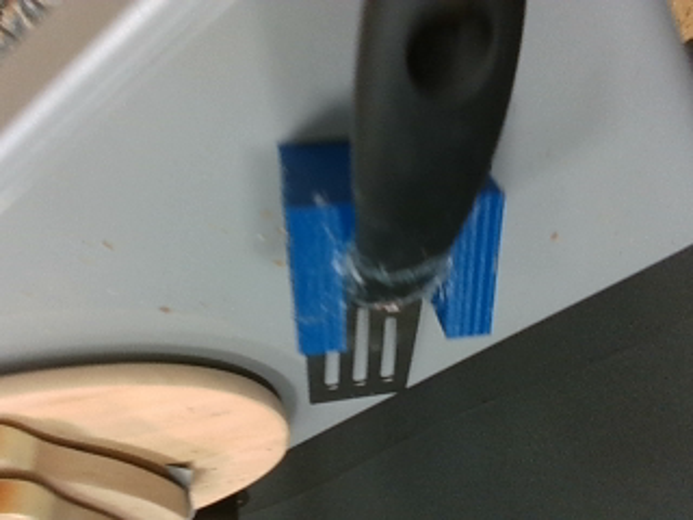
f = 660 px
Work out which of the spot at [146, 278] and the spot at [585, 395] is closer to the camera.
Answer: spot at [146, 278]
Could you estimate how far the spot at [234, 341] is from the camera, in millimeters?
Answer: 240
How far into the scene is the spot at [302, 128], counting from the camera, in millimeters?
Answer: 173
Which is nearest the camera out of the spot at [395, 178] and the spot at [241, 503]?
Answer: spot at [395, 178]
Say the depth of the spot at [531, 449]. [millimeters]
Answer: 404
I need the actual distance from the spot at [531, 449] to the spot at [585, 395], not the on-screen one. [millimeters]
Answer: 46
